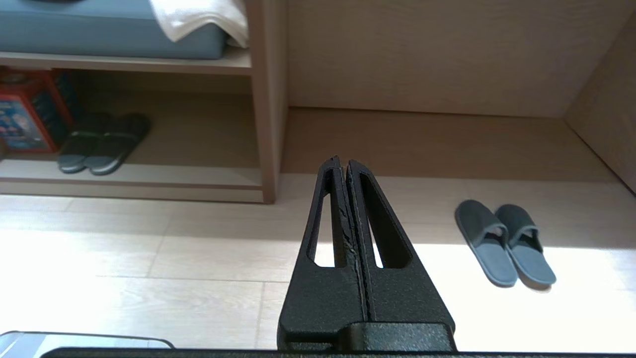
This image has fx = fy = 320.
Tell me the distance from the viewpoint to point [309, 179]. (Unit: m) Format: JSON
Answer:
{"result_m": 1.040}
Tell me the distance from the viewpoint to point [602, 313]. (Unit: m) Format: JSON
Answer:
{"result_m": 0.766}
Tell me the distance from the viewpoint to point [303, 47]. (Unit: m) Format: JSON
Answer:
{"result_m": 1.169}
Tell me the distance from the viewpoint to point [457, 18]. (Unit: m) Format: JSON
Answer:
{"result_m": 1.096}
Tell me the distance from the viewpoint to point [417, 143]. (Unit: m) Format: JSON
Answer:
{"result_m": 1.194}
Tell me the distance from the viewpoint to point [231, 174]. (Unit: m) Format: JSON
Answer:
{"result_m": 0.943}
